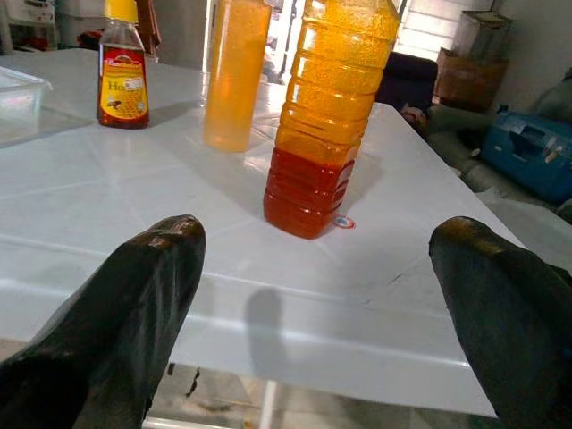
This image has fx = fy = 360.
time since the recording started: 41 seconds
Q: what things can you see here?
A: there's a white table with a honey bottle, two taller bottles and a clear plastic container, plus two dark gripper fingers up front and a blue case in the background.
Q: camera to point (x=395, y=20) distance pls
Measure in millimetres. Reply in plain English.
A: Maybe 217mm.
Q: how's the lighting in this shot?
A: bright daylight from the back
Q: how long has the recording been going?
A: it's been going for 41 seconds.
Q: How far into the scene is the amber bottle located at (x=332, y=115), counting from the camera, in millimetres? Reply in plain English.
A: I'd estimate 237mm.
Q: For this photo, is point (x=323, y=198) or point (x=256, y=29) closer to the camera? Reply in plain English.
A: Point (x=323, y=198) is closest.
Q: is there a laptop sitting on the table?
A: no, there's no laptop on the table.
